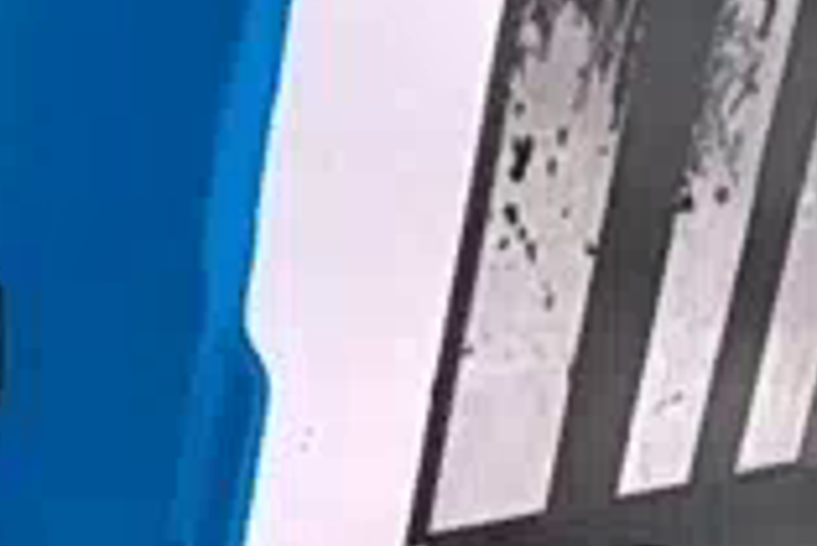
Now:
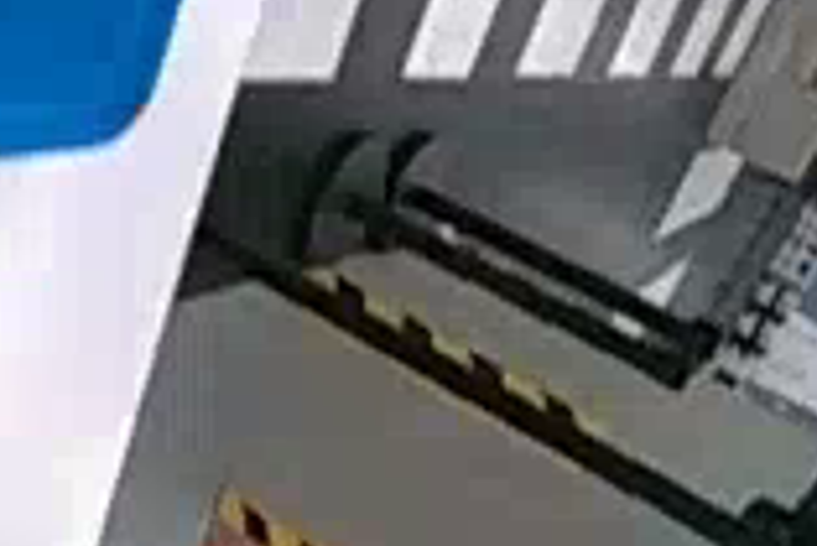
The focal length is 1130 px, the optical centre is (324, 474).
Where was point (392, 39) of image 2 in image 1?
[600, 463]
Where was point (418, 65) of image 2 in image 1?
[632, 482]
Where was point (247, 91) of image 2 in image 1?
[445, 539]
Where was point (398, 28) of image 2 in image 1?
[603, 453]
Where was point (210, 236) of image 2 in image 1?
out of view
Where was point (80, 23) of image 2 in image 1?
out of view
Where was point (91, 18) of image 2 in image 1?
out of view
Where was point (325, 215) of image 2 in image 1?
out of view
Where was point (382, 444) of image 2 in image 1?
out of view
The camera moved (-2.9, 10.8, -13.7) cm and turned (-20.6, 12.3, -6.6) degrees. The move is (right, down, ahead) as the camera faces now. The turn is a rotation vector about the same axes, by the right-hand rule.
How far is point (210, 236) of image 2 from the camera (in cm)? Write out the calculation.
Same point in image 1: out of view, so can't triangulate
Depth by eye ≈ 183.7 cm
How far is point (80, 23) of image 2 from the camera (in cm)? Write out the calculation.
Same point in image 1: out of view, so can't triangulate
Depth by eye ≈ 37.6 cm
